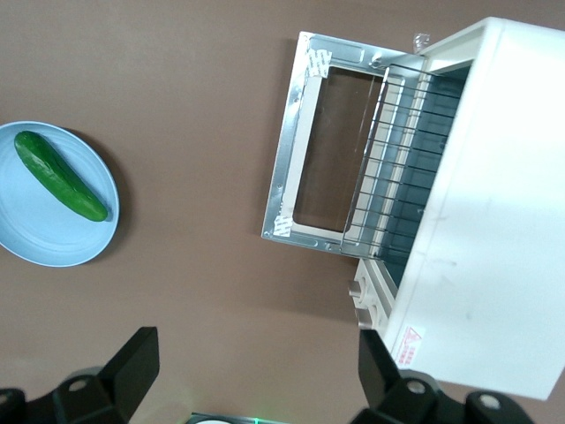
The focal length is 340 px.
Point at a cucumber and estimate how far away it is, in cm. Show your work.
Position in the image: (38, 155)
Edges: (48, 188), (70, 168)
Apparent size = √((70 − 48)² + (188 − 168)²) = 30 px
Actual size ≈ 4.1 cm
Distance from the camera = focal length × actual size ÷ apparent size = 340 × 4.1 ÷ 30 = 46.5 cm
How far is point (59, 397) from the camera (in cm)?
8.9
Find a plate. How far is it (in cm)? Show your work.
Position in the image: (41, 231)
Edges: (59, 128), (59, 266)
Apparent size = 266 − 128 = 138 px
Actual size ≈ 22.2 cm
Distance from the camera = focal length × actual size ÷ apparent size = 340 × 22.2 ÷ 138 = 54.7 cm
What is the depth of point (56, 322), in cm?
60.2
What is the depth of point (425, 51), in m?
0.418
